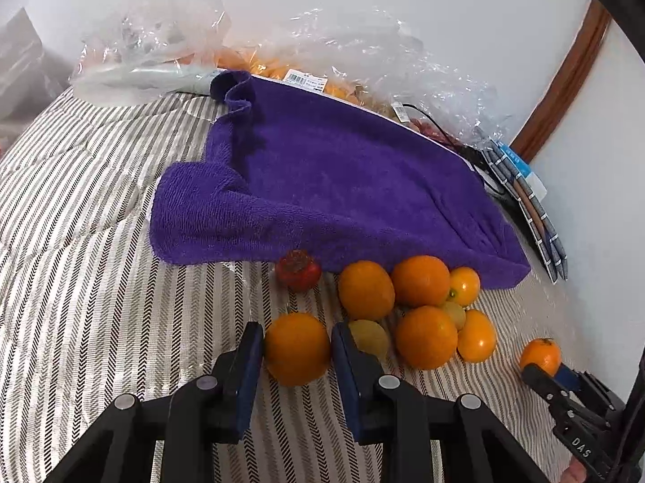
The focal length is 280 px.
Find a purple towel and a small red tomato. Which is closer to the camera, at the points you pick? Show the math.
Purple towel: at (299, 168), depth ≈ 22.4 cm
Small red tomato: at (297, 269), depth ≈ 14.7 cm
Comparison: 14.7 < 22.4
Closer: small red tomato
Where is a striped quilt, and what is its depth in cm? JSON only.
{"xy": [62, 312], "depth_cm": 10.1}
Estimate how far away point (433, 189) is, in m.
0.291
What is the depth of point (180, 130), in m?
0.216
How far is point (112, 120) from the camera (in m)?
0.198
